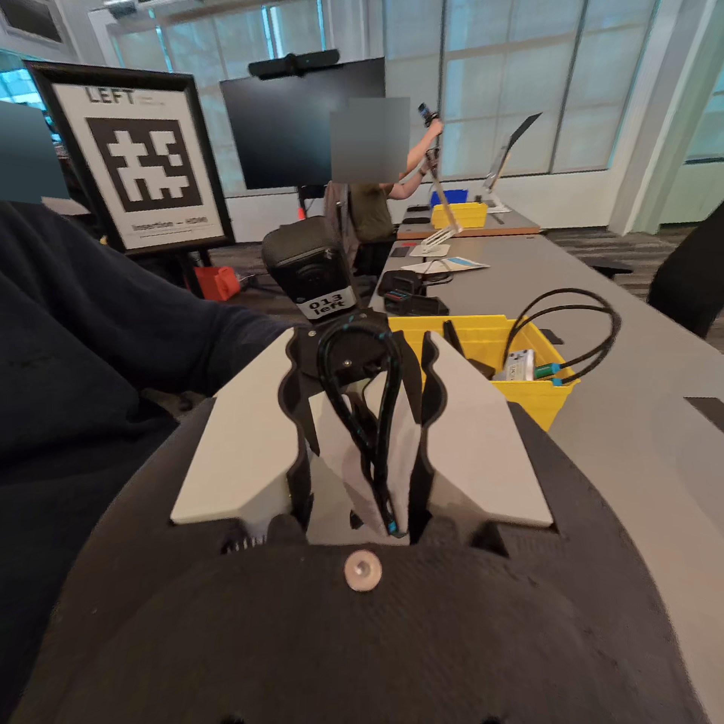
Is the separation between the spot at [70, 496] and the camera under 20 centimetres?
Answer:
No.
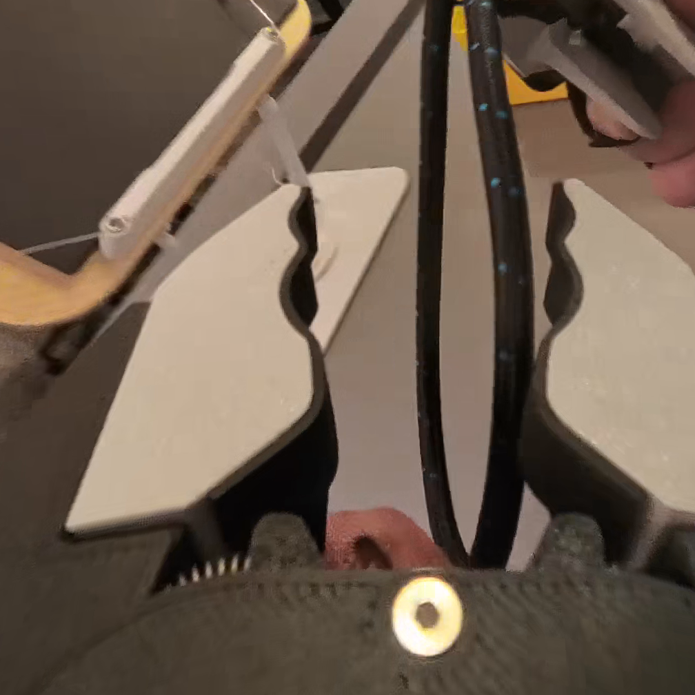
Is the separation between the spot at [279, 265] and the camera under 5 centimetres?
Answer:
No.
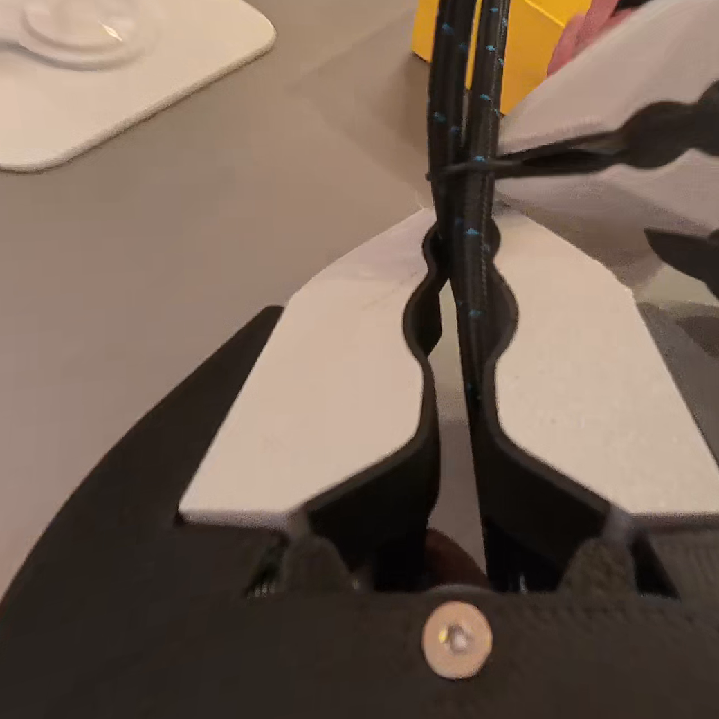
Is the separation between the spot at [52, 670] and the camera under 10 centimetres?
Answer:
Yes.
